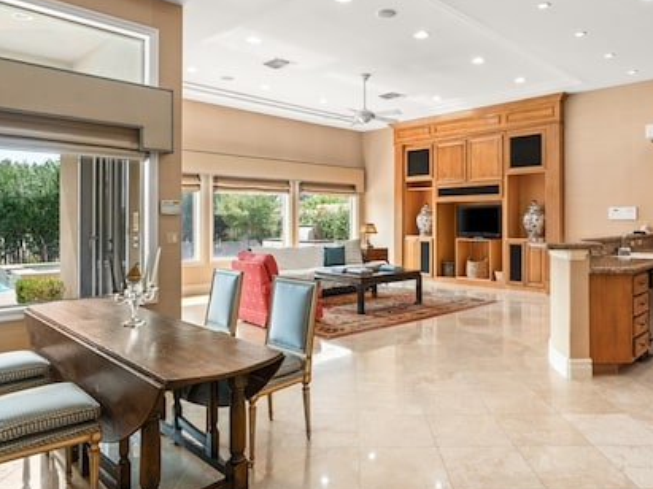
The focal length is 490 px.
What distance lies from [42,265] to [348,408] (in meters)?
2.92

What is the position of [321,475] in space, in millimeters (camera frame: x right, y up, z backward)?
(-18, -1154, -2558)

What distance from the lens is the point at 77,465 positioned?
275 cm

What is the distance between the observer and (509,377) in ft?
13.0

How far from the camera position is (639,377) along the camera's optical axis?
3.90 metres

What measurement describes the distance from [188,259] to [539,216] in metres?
5.92

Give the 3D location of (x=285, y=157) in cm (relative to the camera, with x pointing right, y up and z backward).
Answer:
(-79, 170, -951)

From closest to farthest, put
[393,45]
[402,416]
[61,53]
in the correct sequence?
[402,416] < [61,53] < [393,45]

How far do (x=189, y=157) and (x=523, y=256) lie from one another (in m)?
5.81

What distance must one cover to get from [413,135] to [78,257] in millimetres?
6959

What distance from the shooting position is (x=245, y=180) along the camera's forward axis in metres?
8.97

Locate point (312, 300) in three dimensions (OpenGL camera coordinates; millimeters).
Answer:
(-82, -338, -3042)

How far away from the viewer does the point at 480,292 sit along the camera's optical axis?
319 inches

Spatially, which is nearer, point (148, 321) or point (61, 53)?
point (148, 321)

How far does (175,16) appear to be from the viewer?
4.55m

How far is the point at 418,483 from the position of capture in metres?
2.46

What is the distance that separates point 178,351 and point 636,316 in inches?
142

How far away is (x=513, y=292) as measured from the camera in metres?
8.06

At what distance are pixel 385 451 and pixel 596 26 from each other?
4871 mm

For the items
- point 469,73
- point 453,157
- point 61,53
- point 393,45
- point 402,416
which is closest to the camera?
point 402,416

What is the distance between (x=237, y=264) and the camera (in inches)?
247

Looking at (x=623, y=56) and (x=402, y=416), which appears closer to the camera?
(x=402, y=416)

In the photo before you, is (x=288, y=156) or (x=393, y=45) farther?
(x=288, y=156)
